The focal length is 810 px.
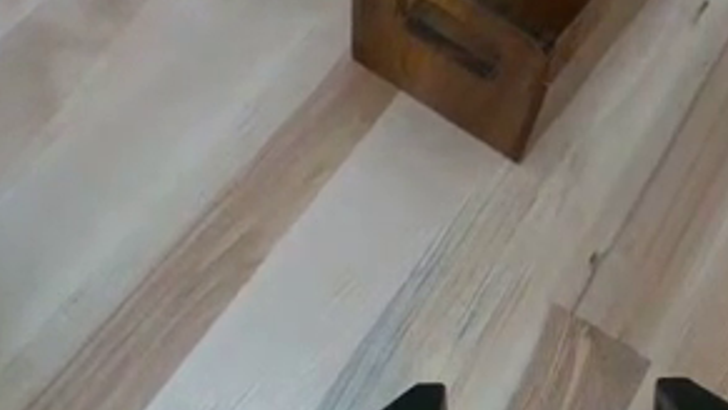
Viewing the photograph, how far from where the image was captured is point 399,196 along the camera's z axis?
29.6cm

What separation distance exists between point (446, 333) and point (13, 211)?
0.495 ft

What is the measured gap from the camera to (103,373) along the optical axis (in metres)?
0.265

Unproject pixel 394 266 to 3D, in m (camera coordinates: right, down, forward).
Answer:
(0.011, 0.022, 0.284)

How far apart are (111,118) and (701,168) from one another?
0.221 metres

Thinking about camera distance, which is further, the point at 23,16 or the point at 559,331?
the point at 23,16

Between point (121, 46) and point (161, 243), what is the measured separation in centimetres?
8.4

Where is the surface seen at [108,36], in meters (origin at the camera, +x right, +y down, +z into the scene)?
(-0.093, -0.062, 0.326)

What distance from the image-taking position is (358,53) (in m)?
0.320

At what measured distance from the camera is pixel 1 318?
27.3 centimetres

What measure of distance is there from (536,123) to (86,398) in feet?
0.576

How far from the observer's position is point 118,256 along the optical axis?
0.932 feet

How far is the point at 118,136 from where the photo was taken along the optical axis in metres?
0.305

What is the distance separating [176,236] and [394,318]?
0.260 ft

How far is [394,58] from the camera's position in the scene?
30.7cm

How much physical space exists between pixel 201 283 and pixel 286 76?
0.290 ft

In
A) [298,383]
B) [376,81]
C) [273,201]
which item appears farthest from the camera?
[376,81]

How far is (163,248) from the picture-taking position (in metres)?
0.285

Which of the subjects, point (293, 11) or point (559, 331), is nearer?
point (559, 331)

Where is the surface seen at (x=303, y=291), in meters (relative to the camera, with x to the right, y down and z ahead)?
(-0.019, 0.030, 0.279)

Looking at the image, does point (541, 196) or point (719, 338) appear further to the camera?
point (541, 196)

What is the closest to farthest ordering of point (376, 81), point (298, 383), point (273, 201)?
point (298, 383)
point (273, 201)
point (376, 81)

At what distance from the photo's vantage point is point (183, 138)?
30.6 centimetres
